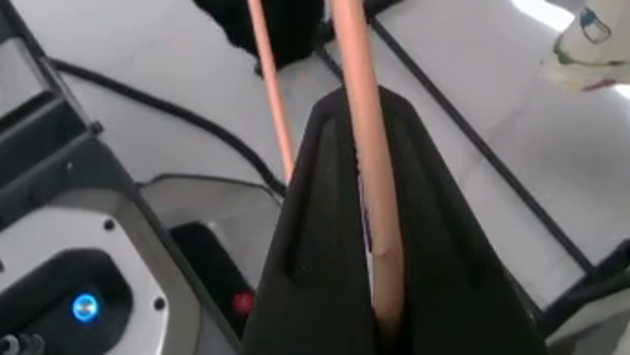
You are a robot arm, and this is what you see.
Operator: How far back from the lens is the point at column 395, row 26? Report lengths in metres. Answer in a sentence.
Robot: It's roughly 1.30 m from the lens.
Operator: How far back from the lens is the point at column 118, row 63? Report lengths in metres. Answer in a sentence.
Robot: It's roughly 1.21 m from the lens.
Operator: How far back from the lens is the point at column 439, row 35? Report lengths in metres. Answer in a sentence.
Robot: It's roughly 1.29 m from the lens.
